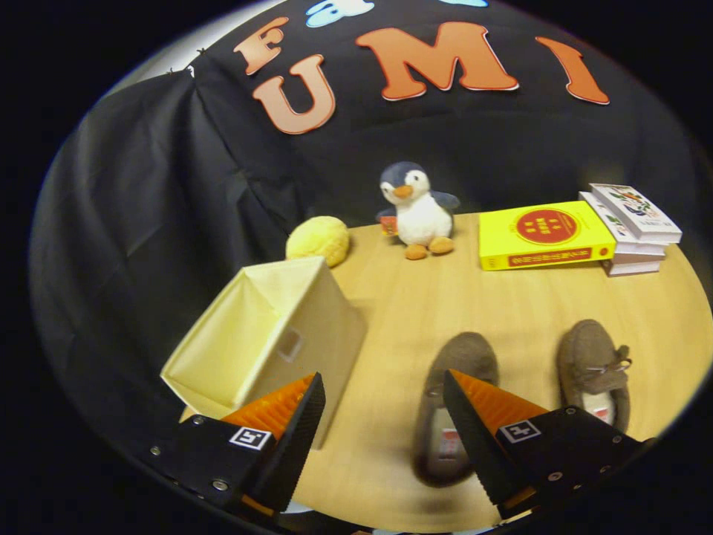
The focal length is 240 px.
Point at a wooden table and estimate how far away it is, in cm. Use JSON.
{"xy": [419, 297], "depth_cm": 43.8}
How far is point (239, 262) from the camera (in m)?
0.911
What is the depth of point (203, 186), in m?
0.740
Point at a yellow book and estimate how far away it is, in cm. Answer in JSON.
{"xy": [544, 234], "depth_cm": 37.7}
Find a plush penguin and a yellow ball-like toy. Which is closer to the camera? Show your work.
Plush penguin: pixel (419, 212), depth: about 48.1 cm
Yellow ball-like toy: pixel (318, 239), depth: about 54.7 cm
Compare the depths: 48.1 < 54.7
Closer: plush penguin
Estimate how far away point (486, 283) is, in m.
0.410
